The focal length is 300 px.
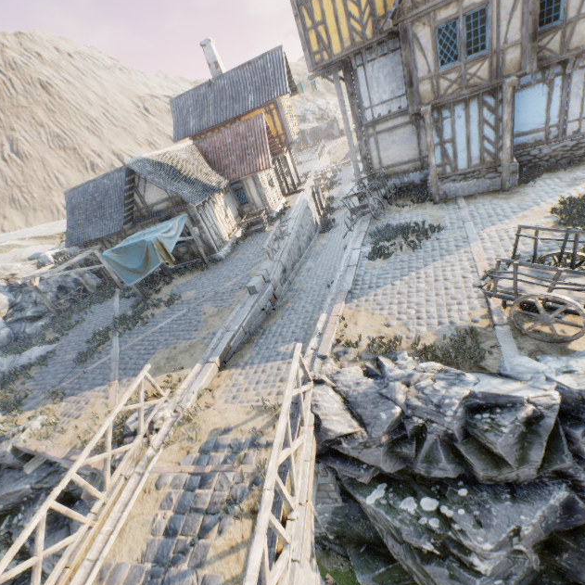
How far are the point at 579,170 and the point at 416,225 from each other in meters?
6.59

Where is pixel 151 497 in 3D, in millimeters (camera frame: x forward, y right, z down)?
(6033, -2868, 4170)

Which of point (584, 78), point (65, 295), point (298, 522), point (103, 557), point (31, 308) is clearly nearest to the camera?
point (298, 522)

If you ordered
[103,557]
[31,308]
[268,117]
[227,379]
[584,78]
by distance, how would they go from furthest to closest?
1. [268,117]
2. [31,308]
3. [584,78]
4. [227,379]
5. [103,557]

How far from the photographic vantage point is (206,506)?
5503mm

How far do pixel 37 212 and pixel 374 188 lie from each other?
6849 centimetres

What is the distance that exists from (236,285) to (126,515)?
9.21 metres

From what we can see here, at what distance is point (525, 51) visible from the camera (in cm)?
1012

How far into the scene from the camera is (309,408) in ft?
20.5

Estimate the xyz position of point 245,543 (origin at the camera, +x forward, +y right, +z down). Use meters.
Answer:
(4.79, -0.76, 4.05)

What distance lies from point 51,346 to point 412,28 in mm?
21059

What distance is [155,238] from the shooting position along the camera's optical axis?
44.4 feet

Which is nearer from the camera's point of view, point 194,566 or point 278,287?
point 194,566

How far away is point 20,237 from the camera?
29.9 m

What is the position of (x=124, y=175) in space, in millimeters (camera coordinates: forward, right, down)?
(15122, -8581, -5977)

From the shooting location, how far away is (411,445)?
19.5 ft

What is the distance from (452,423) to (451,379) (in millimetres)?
834

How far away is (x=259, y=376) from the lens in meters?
8.32

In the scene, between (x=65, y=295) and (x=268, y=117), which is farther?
(x=268, y=117)

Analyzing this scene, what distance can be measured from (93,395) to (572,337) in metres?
13.2

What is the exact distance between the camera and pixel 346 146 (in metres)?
47.8

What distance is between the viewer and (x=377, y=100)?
47.3 ft

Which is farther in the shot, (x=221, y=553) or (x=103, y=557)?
(x=103, y=557)
